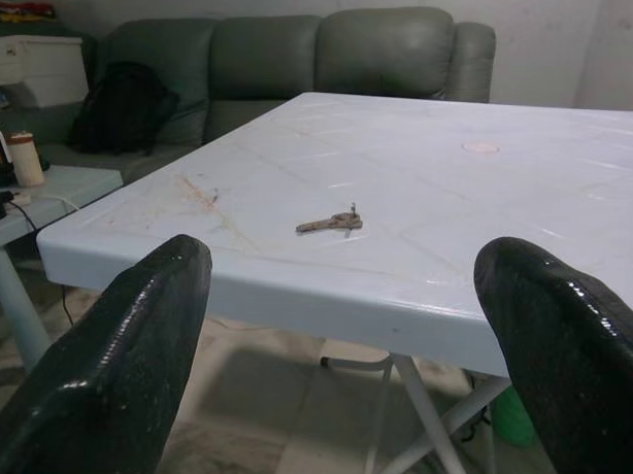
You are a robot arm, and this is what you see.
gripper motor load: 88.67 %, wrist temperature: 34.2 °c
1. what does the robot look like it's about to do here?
probably pick up a small object
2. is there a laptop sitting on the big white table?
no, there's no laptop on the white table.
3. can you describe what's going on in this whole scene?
two dark, shiny gripper fingers reach toward a white folding table with scuffs and stains and a small brownish-grey object on top. behind it there's a dark green-grey couch with a black bag on it, and a smaller side table stands on the left.
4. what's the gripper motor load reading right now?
88.67 %
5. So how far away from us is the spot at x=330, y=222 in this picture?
14.4 in
